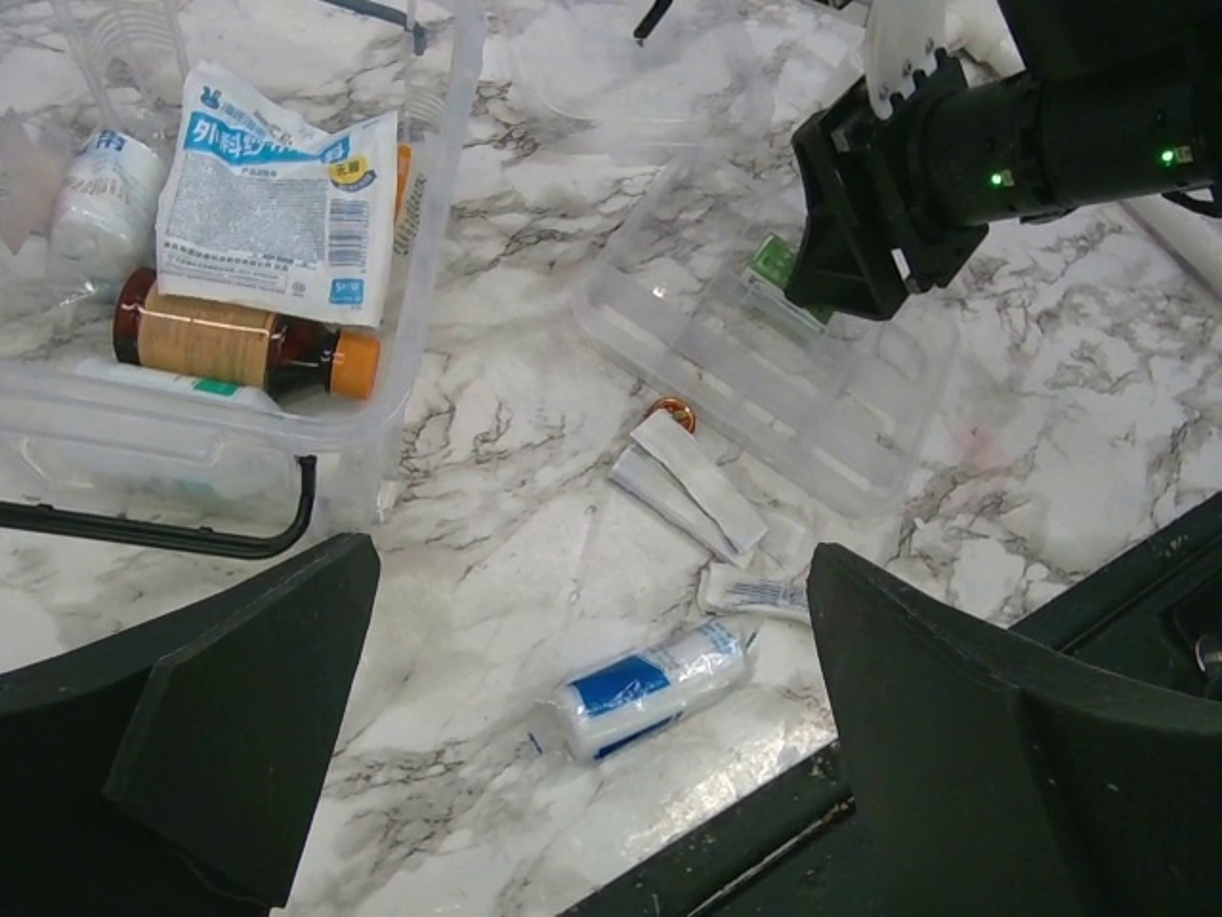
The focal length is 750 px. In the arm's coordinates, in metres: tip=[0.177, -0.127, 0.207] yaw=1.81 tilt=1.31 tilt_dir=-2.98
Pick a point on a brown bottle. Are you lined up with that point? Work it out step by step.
Brown bottle: pixel (188, 335)
Where the gripper would land if it went straight down: (473, 691)
Offset right in the picture ~ -0.128 m
Offset up in the picture ~ 0.126 m
Picture right, in the arm's axes = (cos(yaw), sin(yaw)) = (cos(1.81), sin(1.81)) = (-0.237, 0.972)
Picture up, in the arm's axes = (-sin(yaw), cos(yaw)) = (-0.972, -0.237)
Move = offset right * picture right + offset up * picture up = -0.128 * (-0.237, 0.972) + 0.126 * (-0.972, -0.237) = (-0.092, -0.154) m
New position = tip + move = (0.177, -0.127) + (-0.092, -0.154) = (0.085, -0.281) m
Length of the move = sqrt((-0.092)**2 + (-0.154)**2) = 0.179 m
Lined up (within 0.02 m)? 0.179 >= 0.02, so no
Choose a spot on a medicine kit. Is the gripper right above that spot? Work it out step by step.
Medicine kit: pixel (231, 495)
Where the gripper would land if it went straight down: (473, 691)
Offset right in the picture ~ -0.109 m
Offset up in the picture ~ 0.077 m
Picture right, in the arm's axes = (cos(yaw), sin(yaw)) = (cos(1.81), sin(1.81)) = (-0.237, 0.972)
Picture up, in the arm's axes = (-sin(yaw), cos(yaw)) = (-0.972, -0.237)
Move = offset right * picture right + offset up * picture up = -0.109 * (-0.237, 0.972) + 0.077 * (-0.972, -0.237) = (-0.049, -0.124) m
New position = tip + move = (0.177, -0.127) + (-0.049, -0.124) = (0.128, -0.251) m
Length of the move = sqrt((-0.049)**2 + (-0.124)**2) = 0.133 m
Lined up (within 0.02 m)? 0.133 >= 0.02, so no
